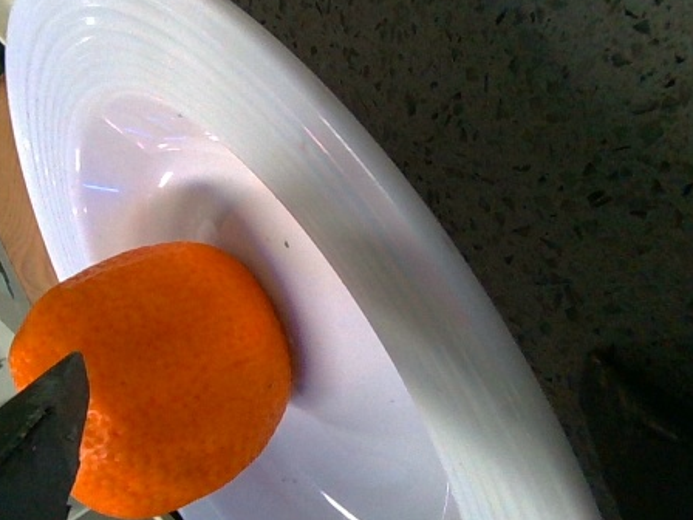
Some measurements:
What's the approach distance from the fingertips to the plate at pixel 416,471? Use a full sentence.

For the fingertips to be even with the plate at pixel 416,471, the arm must advance 1.9 cm.

How far must you still advance to be level with the orange at pixel 175,330? Use a full sentence.

The remaining forward travel before the fingers are even with the orange at pixel 175,330 is 3.7 cm.

For alignment with the plate at pixel 416,471, how should the TCP move sideways and vertically in the tool frame? Use a full sentence.

The end effector points straight at the plate at pixel 416,471 after shifting 2.5 cm to the right and 4.9 cm down.

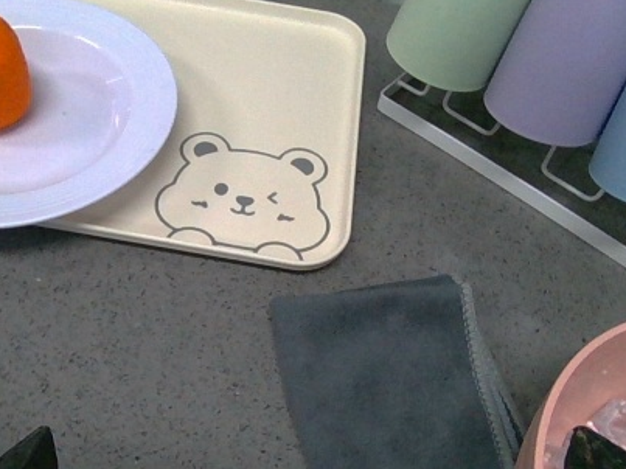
What's the approach distance from the fingertips to the plate at pixel 101,114? Use a full sentence.

For the fingertips to be even with the plate at pixel 101,114, the arm must advance 36.9 cm.

How far must you still advance to be level with the cup rack at pixel 544,176? Use a full sentence.

The remaining forward travel before the fingers are even with the cup rack at pixel 544,176 is 35.0 cm.

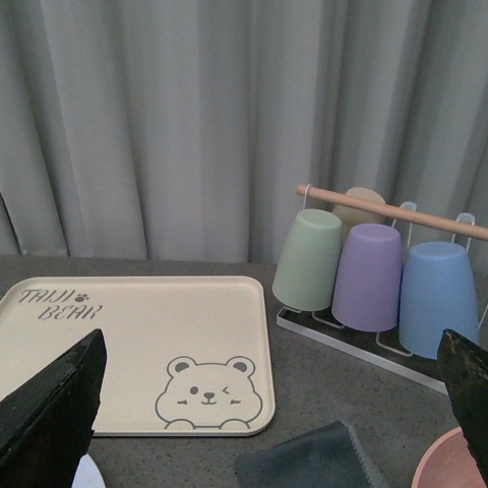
What's the approach distance from the fingertips to the pink bowl at pixel 431,472? Use a full sentence.

For the fingertips to be even with the pink bowl at pixel 431,472, the arm must advance 9.3 cm.

How far must you still advance to be level with the plate at pixel 187,368? Use a full sentence.

The remaining forward travel before the fingers are even with the plate at pixel 187,368 is 26.6 cm.

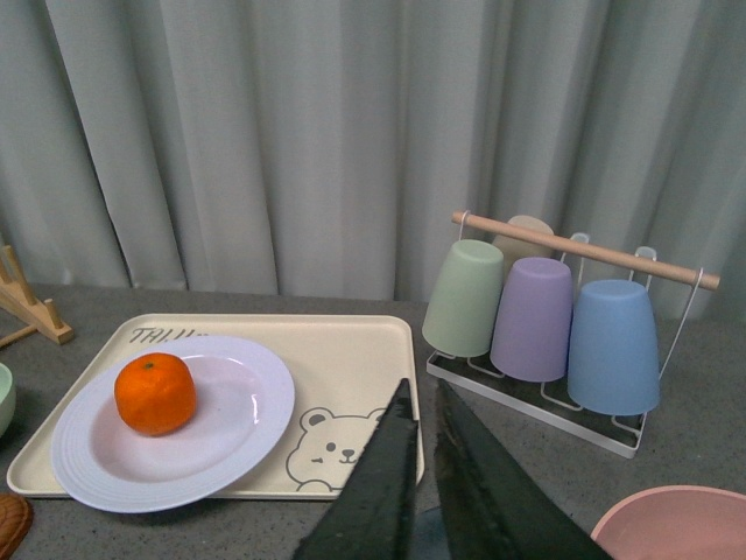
What's the approach distance from the fingertips to the plate at pixel 114,469? Use a full sentence.

For the fingertips to be even with the plate at pixel 114,469, the arm must advance 18.8 cm.

How far must you still advance to be level with the cup rack at pixel 548,403? Use a full sentence.

The remaining forward travel before the fingers are even with the cup rack at pixel 548,403 is 28.6 cm.

